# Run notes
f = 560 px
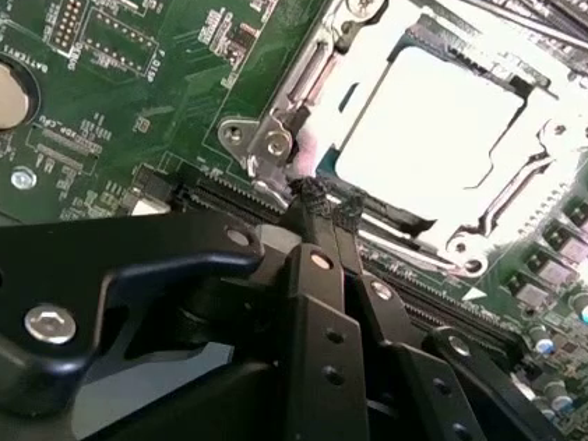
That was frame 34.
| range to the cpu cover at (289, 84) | 0.160 m |
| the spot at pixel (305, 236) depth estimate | 0.136 m |
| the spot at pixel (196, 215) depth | 0.112 m |
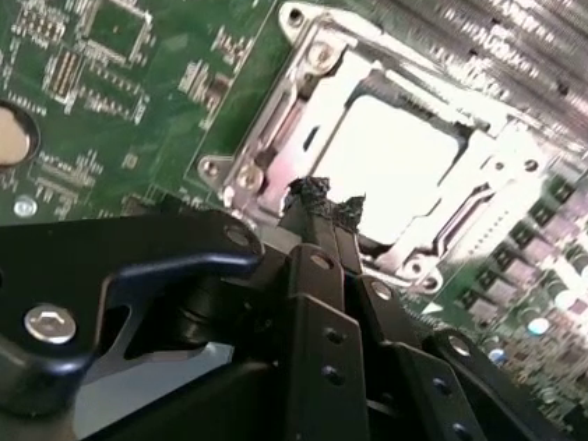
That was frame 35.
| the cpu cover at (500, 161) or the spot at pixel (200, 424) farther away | the cpu cover at (500, 161) |
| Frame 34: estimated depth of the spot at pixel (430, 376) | 0.093 m |
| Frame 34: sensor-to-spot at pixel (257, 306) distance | 0.109 m |
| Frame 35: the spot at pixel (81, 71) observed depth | 0.176 m |
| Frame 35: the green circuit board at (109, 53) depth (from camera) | 0.174 m |
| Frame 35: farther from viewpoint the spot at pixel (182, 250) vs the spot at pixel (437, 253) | the spot at pixel (437, 253) |
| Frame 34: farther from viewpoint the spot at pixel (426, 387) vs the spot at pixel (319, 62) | the spot at pixel (319, 62) |
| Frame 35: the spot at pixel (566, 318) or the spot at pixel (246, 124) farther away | the spot at pixel (566, 318) |
